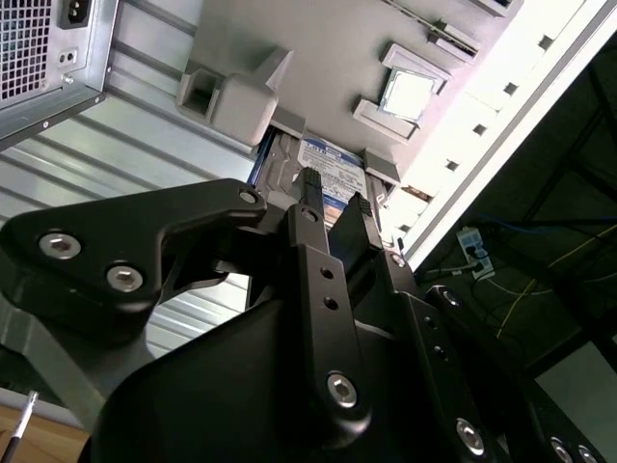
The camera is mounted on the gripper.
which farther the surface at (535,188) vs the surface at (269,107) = the surface at (535,188)
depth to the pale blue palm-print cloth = not in this picture
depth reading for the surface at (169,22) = 0.31 m
